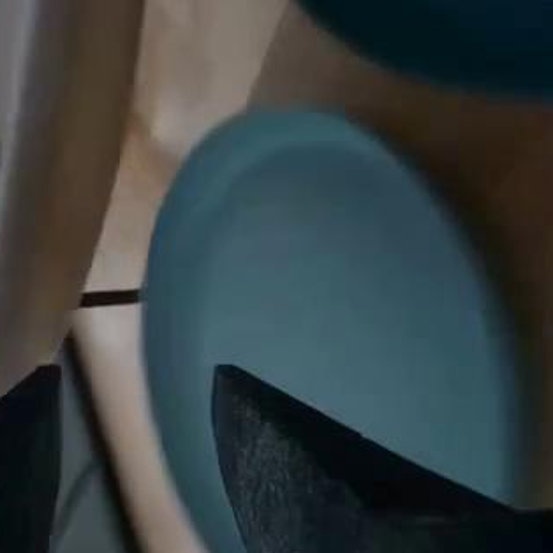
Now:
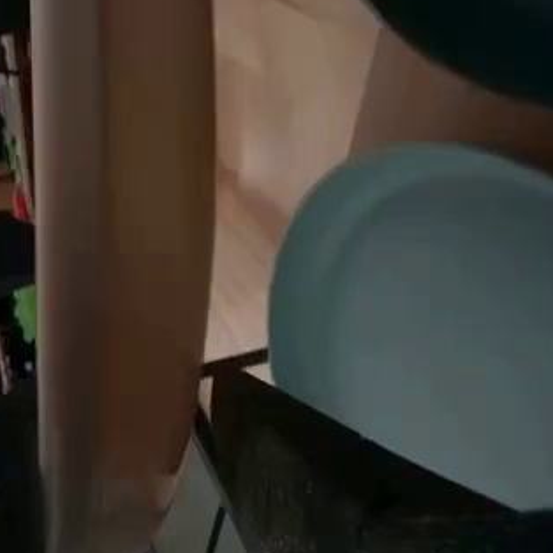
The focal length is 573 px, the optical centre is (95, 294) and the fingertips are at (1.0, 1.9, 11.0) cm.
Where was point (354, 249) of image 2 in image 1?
[229, 202]
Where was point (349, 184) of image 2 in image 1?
[234, 138]
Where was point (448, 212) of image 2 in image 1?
[307, 175]
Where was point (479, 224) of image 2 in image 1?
[329, 189]
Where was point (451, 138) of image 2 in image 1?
[322, 108]
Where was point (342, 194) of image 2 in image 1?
[227, 149]
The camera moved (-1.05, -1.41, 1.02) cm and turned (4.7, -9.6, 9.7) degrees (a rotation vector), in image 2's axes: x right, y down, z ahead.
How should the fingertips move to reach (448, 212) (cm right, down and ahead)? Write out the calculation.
In image 1: (307, 175)
Lens distortion: small
Corrected for the turn = (307, 175) rotated by (-4.7, 9.6, -9.7) degrees = (398, 172)
Parallax in x = 398 - 448 = -50 px
Pixels from centre = 398 - 95 = 303 px
Depth = (focal length * move right - pixels from centre * move ahead) / parallax = (573 * (-1.05) - 303 * 1.02) / (-50) = (-601.65 - 309.06) / (-50) = -910.71 / (-50) = 18.2 cm
Right of the camera = (x - centre x) * depth / focal length = (448 - 95) * 18.2 / 573 = 11.2 cm
Down from the camera = (y - centre y) * depth / focal length = (212 - 294) * 18.2 / 573 = -2.6 cm
From the fingertips = (right, down, depth) - fingertips = (11.2, -2.6, 18.2) - (1.0, 1.9, 11.0) = (10.2, -4.5, 7.2) cm
Would closing now pinch that exact spot? no
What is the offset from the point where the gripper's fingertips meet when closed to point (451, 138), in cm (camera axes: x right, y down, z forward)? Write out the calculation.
In image 1: (322, 108)
Lens distortion: small
Corrected for the turn = (322, 108) rotated by (-4.7, 9.6, -9.7) degrees = (400, 101)
Parallax in x = 400 - 451 = -51 px
Pixels from centre = 400 - 95 = 305 px
Depth = (focal length * move right - pixels from centre * move ahead) / parallax = (573 * (-1.05) - 305 * 1.02) / (-51) = (-601.65 - 311.1) / (-51) = -912.75 / (-51) = 17.9 cm
Right of the camera ~ 11.3 cm
Down from the camera ~ -4.9 cm
From the fingertips = (right, down, depth) - fingertips = (11.3, -4.9, 17.9) - (1.0, 1.9, 11.0) = (10.3, -6.8, 6.9) cm
Would closing now pinch that exact spot? no
